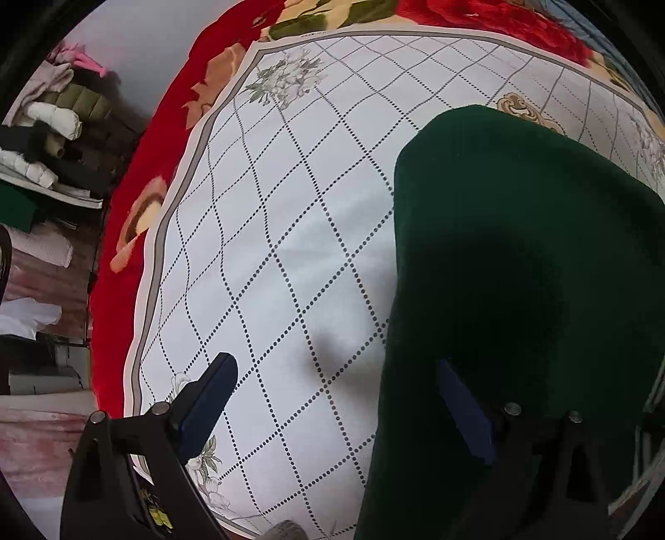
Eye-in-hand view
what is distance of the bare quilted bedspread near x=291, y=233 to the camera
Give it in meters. 0.212
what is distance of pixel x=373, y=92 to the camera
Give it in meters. 0.225
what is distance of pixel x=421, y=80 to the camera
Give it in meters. 0.212
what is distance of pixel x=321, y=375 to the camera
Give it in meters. 0.183
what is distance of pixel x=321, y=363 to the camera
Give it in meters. 0.185
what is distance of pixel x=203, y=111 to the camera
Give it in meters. 0.315
